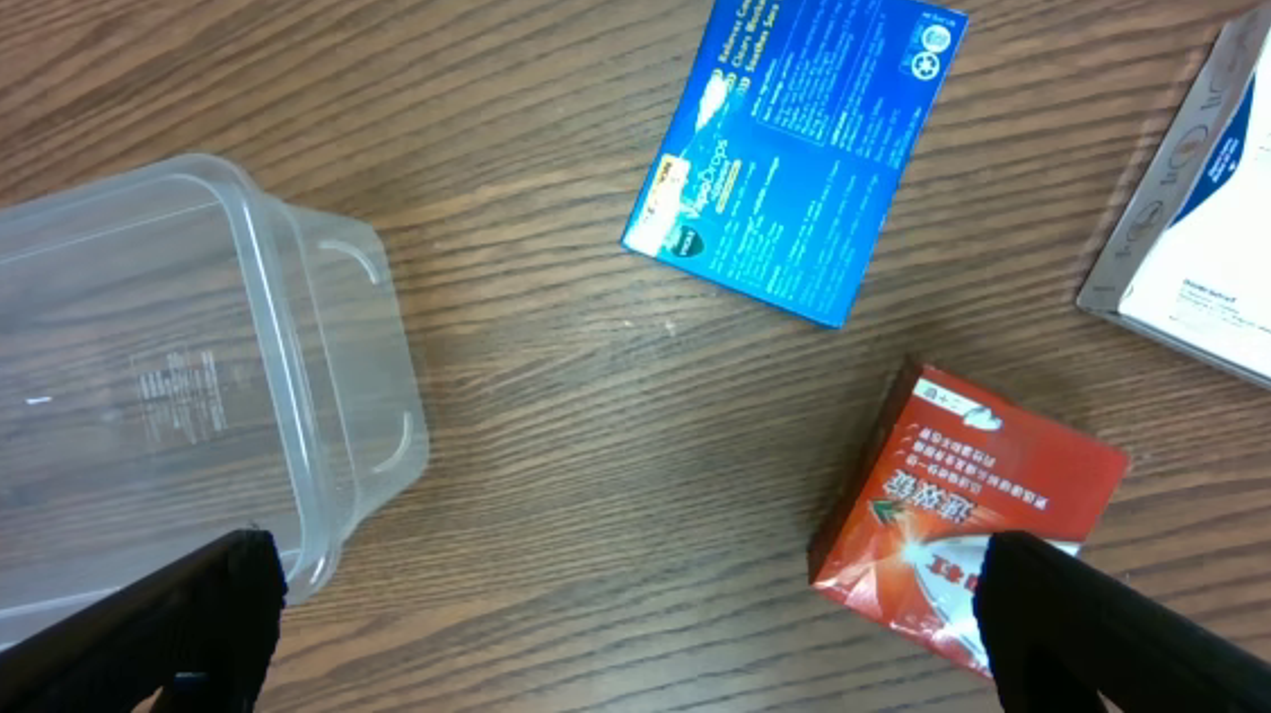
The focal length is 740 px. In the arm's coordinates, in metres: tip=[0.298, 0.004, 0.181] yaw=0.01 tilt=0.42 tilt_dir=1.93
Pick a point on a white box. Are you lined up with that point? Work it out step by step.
White box: pixel (1220, 271)
Where the gripper would land: (695, 375)
Gap right in the picture ~ 0.161 m
Gap up in the picture ~ 0.040 m
Picture right, in the arm's axes = (cos(yaw), sin(yaw)) = (cos(0.01), sin(0.01)) = (1.000, 0.010)
Picture up, in the arm's axes = (-sin(yaw), cos(yaw)) = (-0.010, 1.000)
Move = gap right * picture right + gap up * picture up = 0.161 * (1.000, 0.010) + 0.040 * (-0.010, 1.000) = (0.161, 0.042) m
New position = tip + move = (0.298, 0.004) + (0.161, 0.042) = (0.459, 0.046) m
Distance to move = sqrt(0.161**2 + 0.042**2) = 0.166 m
Lined up (within 0.02 m)? 0.166 >= 0.02, so no
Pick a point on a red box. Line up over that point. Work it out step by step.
Red box: pixel (978, 472)
Where the gripper would land: (695, 375)
Gap right in the picture ~ 0.095 m
Gap up in the picture ~ -0.026 m
Picture right, in the arm's axes = (cos(yaw), sin(yaw)) = (cos(0.01), sin(0.01)) = (1.000, 0.010)
Picture up, in the arm's axes = (-sin(yaw), cos(yaw)) = (-0.010, 1.000)
Move = gap right * picture right + gap up * picture up = 0.095 * (1.000, 0.010) + (-0.026) * (-0.010, 1.000) = (0.095, -0.025) m
New position = tip + move = (0.298, 0.004) + (0.095, -0.025) = (0.393, -0.021) m
Distance to move = sqrt(0.095**2 + (-0.025)**2) = 0.098 m
Lined up already (within 0.02 m)? 0.098 >= 0.02, so no
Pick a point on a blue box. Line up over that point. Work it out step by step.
Blue box: pixel (822, 59)
Where the gripper would land: (695, 375)
Gap right in the picture ~ 0.043 m
Gap up in the picture ~ 0.112 m
Picture right, in the arm's axes = (cos(yaw), sin(yaw)) = (cos(0.01), sin(0.01)) = (1.000, 0.010)
Picture up, in the arm's axes = (-sin(yaw), cos(yaw)) = (-0.010, 1.000)
Move = gap right * picture right + gap up * picture up = 0.043 * (1.000, 0.010) + 0.112 * (-0.010, 1.000) = (0.042, 0.112) m
New position = tip + move = (0.298, 0.004) + (0.042, 0.112) = (0.340, 0.116) m
Distance to move = sqrt(0.042**2 + 0.112**2) = 0.120 m
Lined up already (within 0.02 m)? 0.120 >= 0.02, so no
